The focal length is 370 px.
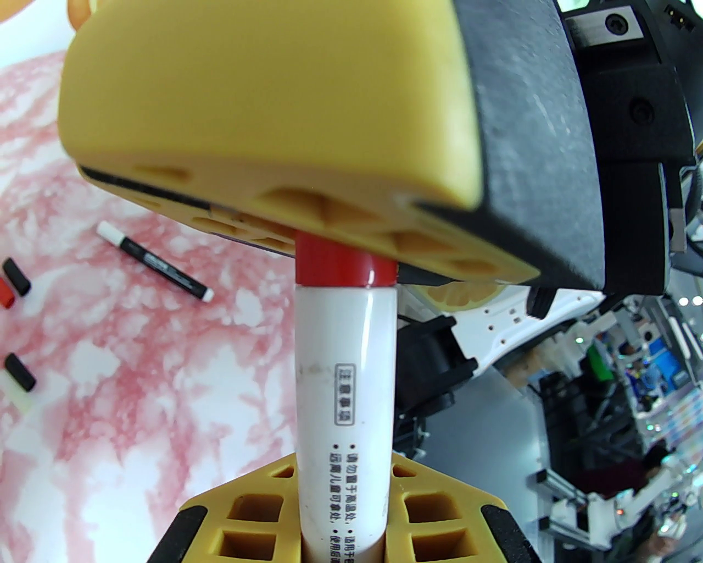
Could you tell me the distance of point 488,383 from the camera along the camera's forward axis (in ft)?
2.186

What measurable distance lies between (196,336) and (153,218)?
0.497 feet

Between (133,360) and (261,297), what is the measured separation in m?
0.180

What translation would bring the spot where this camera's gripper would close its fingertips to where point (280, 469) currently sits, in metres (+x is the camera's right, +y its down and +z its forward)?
(-0.008, -0.004, -0.017)

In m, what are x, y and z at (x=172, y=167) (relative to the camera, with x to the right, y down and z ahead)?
(-0.016, -0.011, 0.031)

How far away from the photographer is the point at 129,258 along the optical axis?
33.0 centimetres

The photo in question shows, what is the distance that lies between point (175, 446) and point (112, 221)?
0.241m

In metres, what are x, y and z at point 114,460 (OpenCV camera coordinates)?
(-0.172, 0.135, 0.215)

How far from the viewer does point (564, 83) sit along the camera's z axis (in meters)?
0.035

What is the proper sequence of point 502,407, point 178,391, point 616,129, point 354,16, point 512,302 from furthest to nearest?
point 502,407 > point 512,302 > point 178,391 > point 616,129 > point 354,16

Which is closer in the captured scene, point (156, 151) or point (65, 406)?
point (156, 151)

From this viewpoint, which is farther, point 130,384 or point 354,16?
point 130,384

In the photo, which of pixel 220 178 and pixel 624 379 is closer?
pixel 220 178

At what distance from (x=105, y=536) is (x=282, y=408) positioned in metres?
0.222

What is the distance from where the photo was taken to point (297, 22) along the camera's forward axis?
2.3 cm

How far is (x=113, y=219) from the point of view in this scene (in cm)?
33.9

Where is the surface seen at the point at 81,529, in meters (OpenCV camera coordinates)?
(-0.185, 0.175, 0.160)

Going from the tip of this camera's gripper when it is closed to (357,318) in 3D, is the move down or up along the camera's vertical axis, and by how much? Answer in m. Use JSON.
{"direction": "up", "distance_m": 0.041}

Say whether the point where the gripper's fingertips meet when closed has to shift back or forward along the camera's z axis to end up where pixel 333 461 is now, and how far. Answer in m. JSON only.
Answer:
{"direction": "back", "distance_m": 0.041}

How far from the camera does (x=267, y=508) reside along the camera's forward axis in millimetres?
64

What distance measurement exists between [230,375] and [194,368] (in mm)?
37

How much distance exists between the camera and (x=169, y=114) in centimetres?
2.6

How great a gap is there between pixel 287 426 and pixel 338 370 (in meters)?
0.325

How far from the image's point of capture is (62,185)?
1.013ft

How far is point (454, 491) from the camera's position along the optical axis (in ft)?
0.211

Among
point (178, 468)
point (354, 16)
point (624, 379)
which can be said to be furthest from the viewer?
point (624, 379)

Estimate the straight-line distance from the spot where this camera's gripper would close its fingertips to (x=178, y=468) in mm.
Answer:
226
